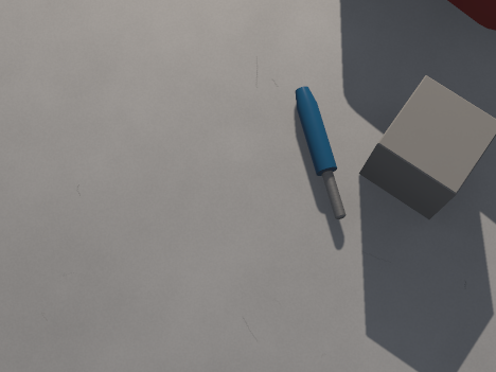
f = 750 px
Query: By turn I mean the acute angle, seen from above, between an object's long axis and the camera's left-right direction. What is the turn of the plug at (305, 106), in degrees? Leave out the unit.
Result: 75
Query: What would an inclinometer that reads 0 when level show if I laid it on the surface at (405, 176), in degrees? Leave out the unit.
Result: 90
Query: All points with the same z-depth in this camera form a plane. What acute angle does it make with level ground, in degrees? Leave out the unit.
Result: 19
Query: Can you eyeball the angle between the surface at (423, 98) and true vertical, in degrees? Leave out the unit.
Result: 90
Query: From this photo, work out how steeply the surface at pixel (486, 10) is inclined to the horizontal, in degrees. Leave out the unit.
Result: 90
